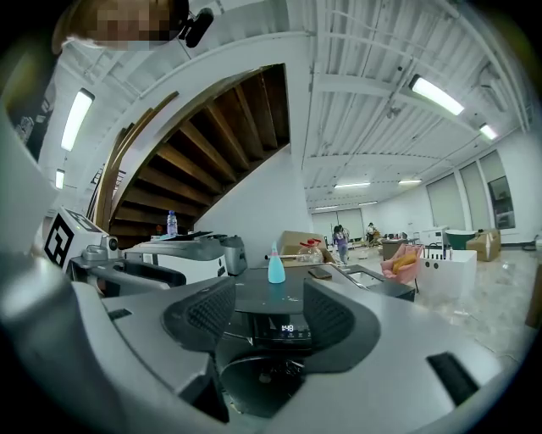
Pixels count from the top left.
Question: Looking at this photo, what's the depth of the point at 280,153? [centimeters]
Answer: 205.9 centimeters, roughly.

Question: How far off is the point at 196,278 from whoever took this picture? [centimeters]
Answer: 60.4 centimeters or so.

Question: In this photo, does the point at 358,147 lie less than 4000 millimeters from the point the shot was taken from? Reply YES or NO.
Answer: YES

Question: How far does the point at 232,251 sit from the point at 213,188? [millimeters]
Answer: I'd say 971 millimeters.

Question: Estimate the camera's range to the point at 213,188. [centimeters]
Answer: Maybe 175.1 centimeters.

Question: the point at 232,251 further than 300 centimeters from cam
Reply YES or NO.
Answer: NO

